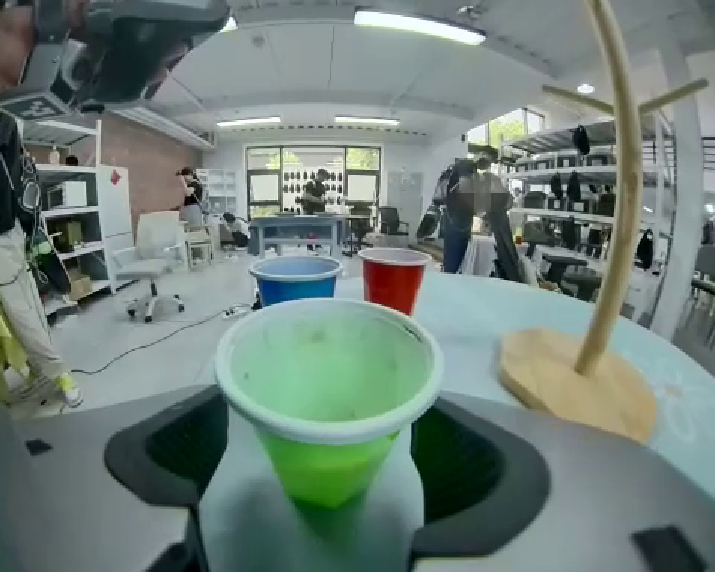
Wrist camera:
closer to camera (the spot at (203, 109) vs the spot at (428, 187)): the spot at (203, 109)
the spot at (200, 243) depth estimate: 2.9 metres
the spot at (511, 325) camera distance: 0.3 metres
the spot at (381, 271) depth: 0.2 metres
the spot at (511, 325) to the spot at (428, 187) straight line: 5.9 metres
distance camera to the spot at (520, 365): 0.2 metres
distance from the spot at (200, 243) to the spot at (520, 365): 3.8 metres
